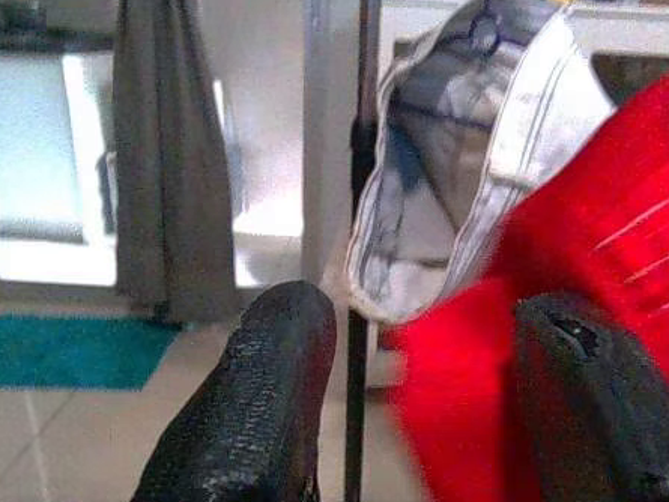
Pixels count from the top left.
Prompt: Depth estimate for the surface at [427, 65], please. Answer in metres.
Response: About 0.640m.

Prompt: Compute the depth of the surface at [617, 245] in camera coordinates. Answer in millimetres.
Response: About 98mm.

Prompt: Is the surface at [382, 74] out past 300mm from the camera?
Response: Yes.

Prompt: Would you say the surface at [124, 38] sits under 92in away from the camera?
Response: Yes.

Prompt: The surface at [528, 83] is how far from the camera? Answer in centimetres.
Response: About 49.5cm.

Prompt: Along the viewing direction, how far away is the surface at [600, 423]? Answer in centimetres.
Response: About 6.3cm.

